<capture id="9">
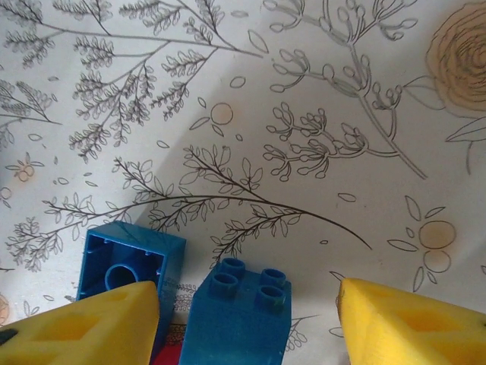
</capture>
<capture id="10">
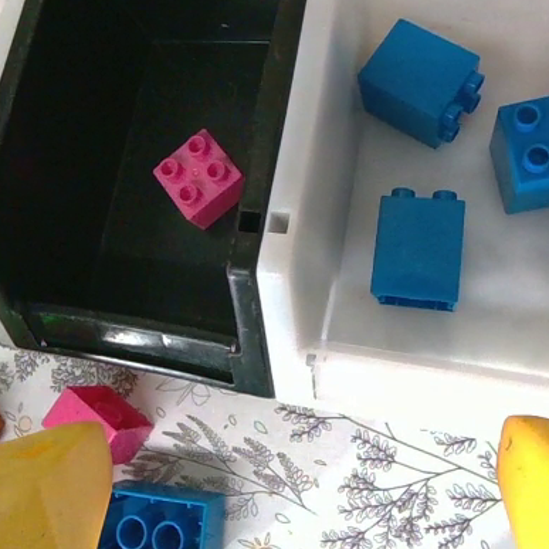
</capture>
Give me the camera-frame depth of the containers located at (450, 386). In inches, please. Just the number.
7.2
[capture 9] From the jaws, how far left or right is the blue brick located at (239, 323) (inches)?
left by 0.1
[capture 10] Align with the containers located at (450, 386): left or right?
right
